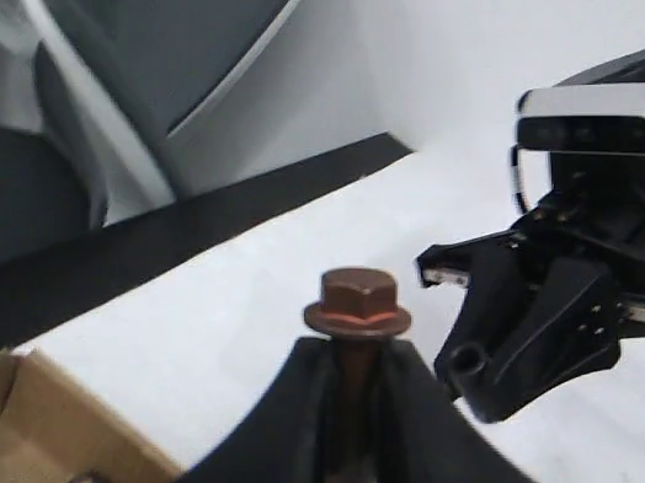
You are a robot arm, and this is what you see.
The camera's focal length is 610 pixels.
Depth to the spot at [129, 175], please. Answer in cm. 43.2 centimeters.
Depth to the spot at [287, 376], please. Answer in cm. 9.9 centimeters.
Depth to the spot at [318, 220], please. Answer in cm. 55.1 centimeters.
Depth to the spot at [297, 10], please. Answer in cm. 75.0 centimeters.
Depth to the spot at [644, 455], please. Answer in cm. 47.5 centimeters.
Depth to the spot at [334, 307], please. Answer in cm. 10.7 centimeters.
